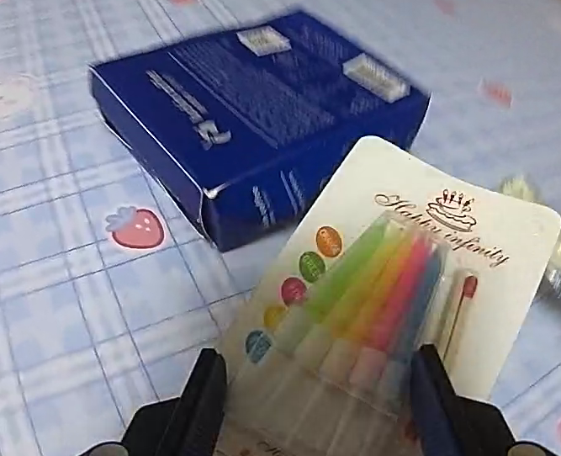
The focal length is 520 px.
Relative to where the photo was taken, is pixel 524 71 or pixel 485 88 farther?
pixel 524 71

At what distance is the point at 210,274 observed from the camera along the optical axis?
0.23 metres

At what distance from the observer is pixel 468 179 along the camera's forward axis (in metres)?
0.30

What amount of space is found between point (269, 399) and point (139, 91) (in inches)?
6.86

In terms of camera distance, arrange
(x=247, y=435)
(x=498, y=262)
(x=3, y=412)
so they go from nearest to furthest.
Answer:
(x=247, y=435) → (x=498, y=262) → (x=3, y=412)

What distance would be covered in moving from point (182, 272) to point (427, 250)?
0.12 meters

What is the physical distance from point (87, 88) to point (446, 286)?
0.26 meters

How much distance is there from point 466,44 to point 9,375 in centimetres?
43.8

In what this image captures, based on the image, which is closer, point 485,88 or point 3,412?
point 3,412

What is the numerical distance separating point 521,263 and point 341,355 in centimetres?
6.1

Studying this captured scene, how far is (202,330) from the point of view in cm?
21.1

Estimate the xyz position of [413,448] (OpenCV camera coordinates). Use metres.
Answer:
(0.032, 0.054, 0.115)

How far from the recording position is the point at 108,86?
0.24 m

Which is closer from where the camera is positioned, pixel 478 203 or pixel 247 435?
pixel 247 435

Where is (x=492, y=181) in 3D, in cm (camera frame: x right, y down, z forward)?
(13.2, -2.9, 30.5)

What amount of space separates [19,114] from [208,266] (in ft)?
0.53

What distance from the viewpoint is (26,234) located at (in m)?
0.23

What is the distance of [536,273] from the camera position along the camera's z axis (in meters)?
0.14

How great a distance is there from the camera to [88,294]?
214 mm

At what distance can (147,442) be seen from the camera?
0.274 ft

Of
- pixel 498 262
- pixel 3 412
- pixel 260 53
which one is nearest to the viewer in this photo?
pixel 498 262

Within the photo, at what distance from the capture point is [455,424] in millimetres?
87

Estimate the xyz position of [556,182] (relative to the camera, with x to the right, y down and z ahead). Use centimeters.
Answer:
(18.7, -3.1, 31.6)
